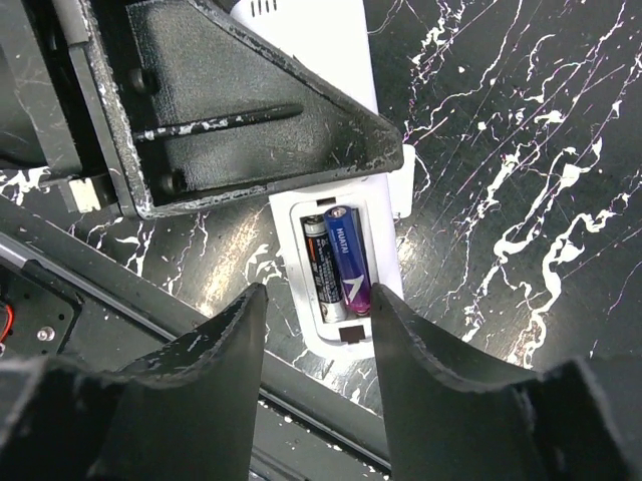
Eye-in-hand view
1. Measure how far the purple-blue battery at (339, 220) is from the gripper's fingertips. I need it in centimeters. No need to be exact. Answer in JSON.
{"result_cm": 3}
